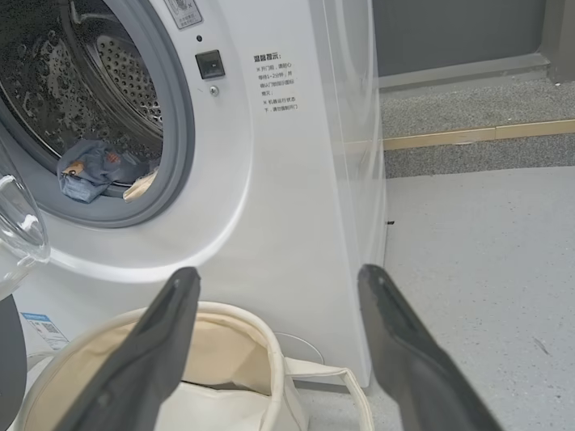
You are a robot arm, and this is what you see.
Checking: how far is the speckled grey floor located at <572, 295> from my camera right now? Answer in cm. Digits only. 68.3
Checking: how far is the spot at <54, 44> from my camera right now? Answer in cm. Digits only. 80.5
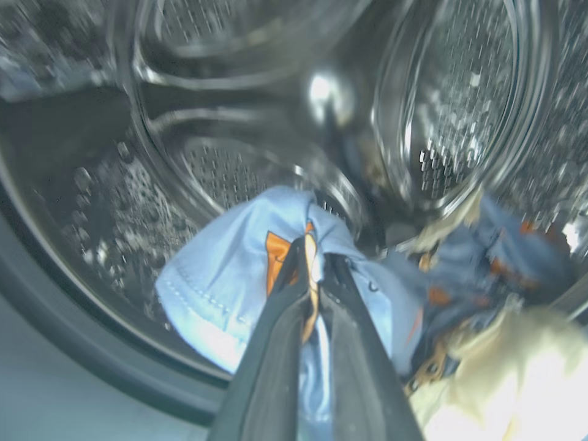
Checking: how far is the spot at <65, 310> from my camera right now? Answer in cm. Digits only. 18.9
Checking: how far is the spot at <72, 321> from my camera right now? Answer in cm. Digits only. 19.0
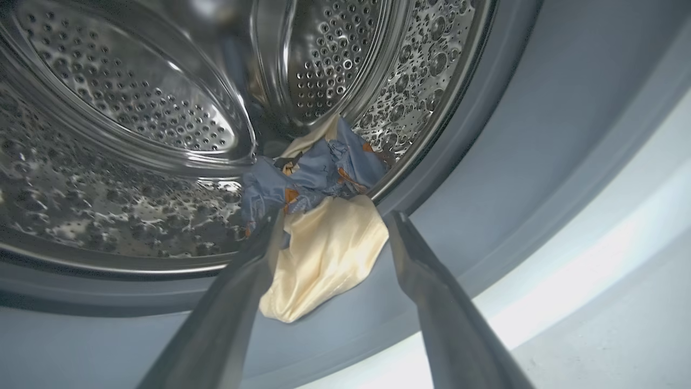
Checking: how far is the spot at <59, 271> from my camera right now? Answer in cm. Digits only. 14.9
Checking: how far is the spot at <60, 260> from my camera right now? Answer in cm. Digits only. 15.3
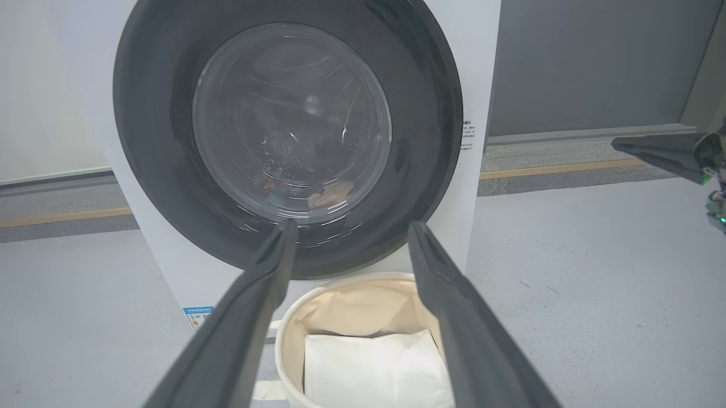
Checking: how far is the clothes located at <331, 194> from my camera right now? Answer in cm. Digits only. 55.7
Checking: how far is the spot at <155, 90> from my camera right now? Answer in cm. Digits only. 37.8
